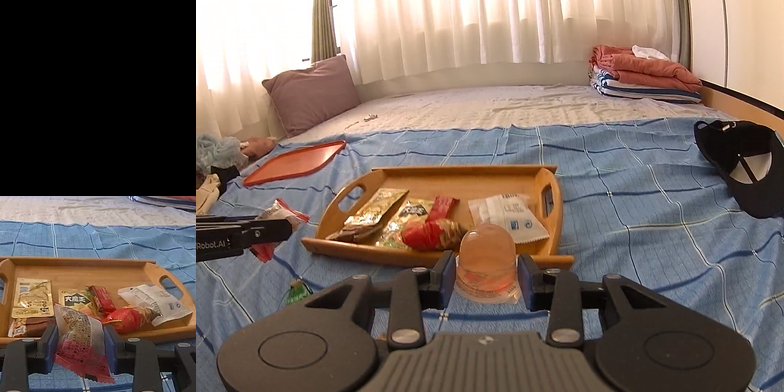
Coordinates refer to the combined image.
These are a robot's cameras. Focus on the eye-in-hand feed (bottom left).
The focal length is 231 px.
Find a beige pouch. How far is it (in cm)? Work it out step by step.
Pixel: (32, 297)
Opposite edges: (13, 298), (51, 298)
Apparent size = 51 - 13 = 38 px
Physical size ~ 6.7 cm
Depth = focal length * physical size / apparent size = 231 * 6.7 / 38 = 40.7 cm
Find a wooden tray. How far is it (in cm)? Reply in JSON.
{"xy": [71, 268], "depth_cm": 50.9}
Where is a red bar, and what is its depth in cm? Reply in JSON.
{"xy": [104, 298], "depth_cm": 39.6}
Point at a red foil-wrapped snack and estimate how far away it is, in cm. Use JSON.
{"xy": [130, 319], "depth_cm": 31.6}
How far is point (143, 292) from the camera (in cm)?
40.4
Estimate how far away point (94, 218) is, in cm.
94.4
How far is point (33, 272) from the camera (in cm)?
47.5
